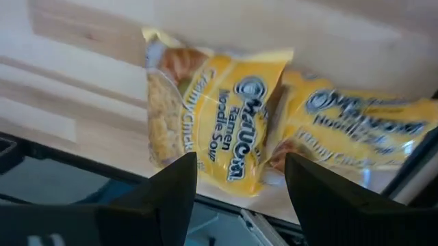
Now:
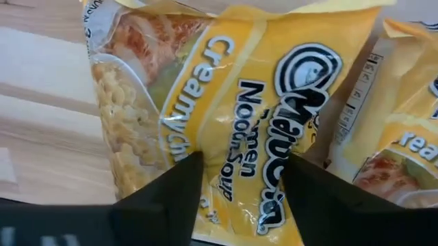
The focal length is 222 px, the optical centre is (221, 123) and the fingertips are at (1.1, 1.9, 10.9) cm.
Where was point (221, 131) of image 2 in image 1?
[211, 117]
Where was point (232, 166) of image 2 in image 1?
[216, 143]
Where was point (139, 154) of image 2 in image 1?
[167, 122]
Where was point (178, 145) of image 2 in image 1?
[188, 123]
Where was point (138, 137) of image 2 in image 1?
[168, 112]
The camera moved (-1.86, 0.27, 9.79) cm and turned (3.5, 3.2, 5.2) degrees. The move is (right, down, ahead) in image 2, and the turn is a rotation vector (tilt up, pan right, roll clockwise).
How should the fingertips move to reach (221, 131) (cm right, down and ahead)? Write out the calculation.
Match in image 1: (211, 117)
Lens distortion: small
Without the rotation = (211, 117) rotated by (-3.5, -3.2, -5.2) degrees = (199, 132)
Shift in x = 199 - 221 = -22 px
Pixels from centre = 199 - 221 = -22 px
Depth = (focal length × move right - pixels from centre × move ahead) / shift = (222 × (-1.86) - (-22) × 9.79) / (-22) = (-412.92 - (-215.38)) / (-22) = -197.54 / (-22) = 9.0 cm
Right of the camera = (x - centre x) × depth / focal length = (221 - 221) × 9.0 / 222 = 0.0 cm
Down from the camera = (y - centre y) × depth / focal length = (131 - 123) × 9.0 / 222 = 0.3 cm
From the fingertips = (right, down, depth) - fingertips = (0.0, 0.3, 9.0) - (1.1, 1.9, 10.9) = (-1.1, -1.6, -1.9) cm
Between the fingers? no
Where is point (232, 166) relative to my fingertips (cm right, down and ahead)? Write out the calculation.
Match in image 1: (216, 143)
Lens distortion: small
Without the rotation = (216, 143) rotated by (-3.5, -3.2, -5.2) degrees = (206, 158)
Shift in x = 206 - 232 = -26 px
Pixels from centre = 206 - 221 = -15 px
Depth = (focal length × move right - pixels from centre × move ahead) / shift = (222 × (-1.86) - (-15) × 9.79) / (-26) = (-412.92 - (-146.85)) / (-26) = -266.07 / (-26) = 10.2 cm
Right of the camera = (x - centre x) × depth / focal length = (232 - 221) × 10.2 / 222 = 0.5 cm
Down from the camera = (y - centre y) × depth / focal length = (166 - 123) × 10.2 / 222 = 2.0 cm
From the fingertips = (right, down, depth) - fingertips = (0.5, 2.0, 10.2) - (1.1, 1.9, 10.9) = (-0.6, 0.1, -0.7) cm
Between the fingers? yes
